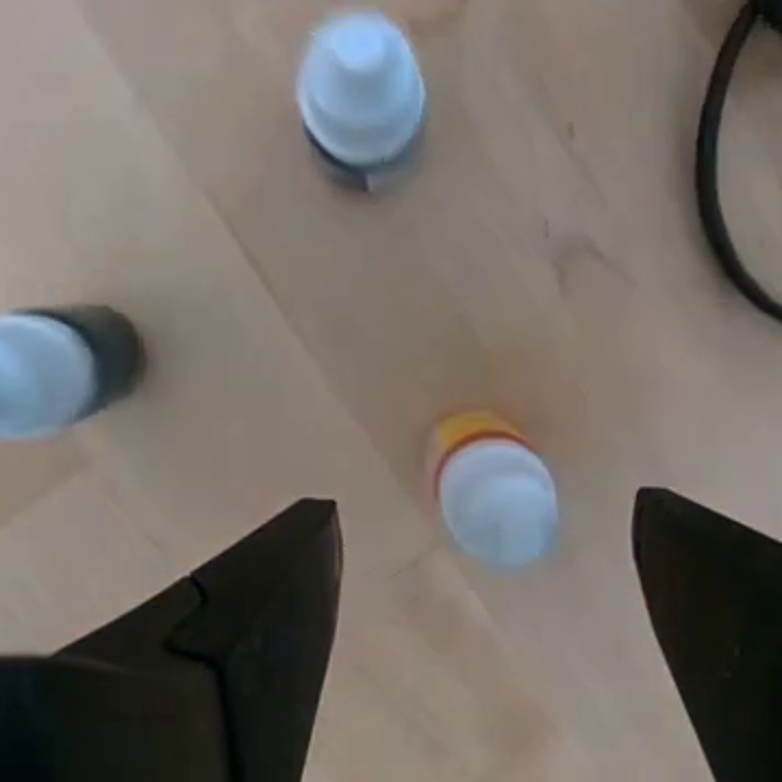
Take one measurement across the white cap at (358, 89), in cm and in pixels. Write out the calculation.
Physical size ~ 1.6 cm
Edge pixels: (300, 109), (418, 69)
Apparent size = sqrt((418 - 300)**2 + (109 - 69)**2) = 125 px
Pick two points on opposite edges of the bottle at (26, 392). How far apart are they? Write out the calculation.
Physical size ~ 1.8 cm
Edge pixels: (18, 311), (32, 438)
Apparent size = sqrt((32 - 18)**2 + (438 - 311)**2) = 128 px
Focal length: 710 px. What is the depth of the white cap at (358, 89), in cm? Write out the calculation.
Depth = focal length * physical size / apparent size = 710 * 1.6 / 125 = 9.1 cm
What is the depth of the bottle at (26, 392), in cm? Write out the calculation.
Depth = focal length * physical size / apparent size = 710 * 1.8 / 128 = 10.0 cm
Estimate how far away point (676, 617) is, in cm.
9.2
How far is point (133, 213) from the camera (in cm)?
12.4
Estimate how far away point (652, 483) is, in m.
0.138
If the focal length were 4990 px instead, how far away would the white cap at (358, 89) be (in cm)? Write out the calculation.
Depth = focal length * physical size / apparent size = 4990 * 1.6 / 125 = 63.9 cm
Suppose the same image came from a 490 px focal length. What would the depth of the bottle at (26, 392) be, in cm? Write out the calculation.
Depth = focal length * physical size / apparent size = 490 * 1.8 / 128 = 6.9 cm
